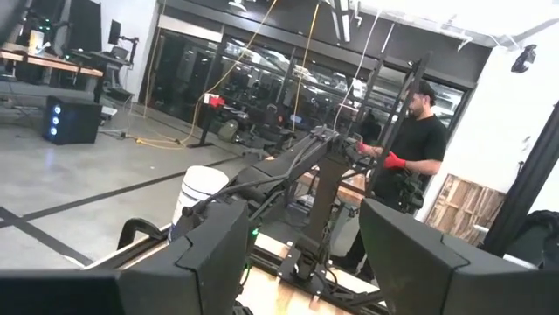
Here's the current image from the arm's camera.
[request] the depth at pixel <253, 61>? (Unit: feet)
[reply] 16.0 ft.
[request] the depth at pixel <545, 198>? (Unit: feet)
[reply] 10.9 ft.
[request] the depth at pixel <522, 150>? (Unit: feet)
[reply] 13.2 ft.
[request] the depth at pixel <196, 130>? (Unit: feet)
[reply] 16.8 ft.
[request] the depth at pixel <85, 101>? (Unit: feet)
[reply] 10.6 ft.
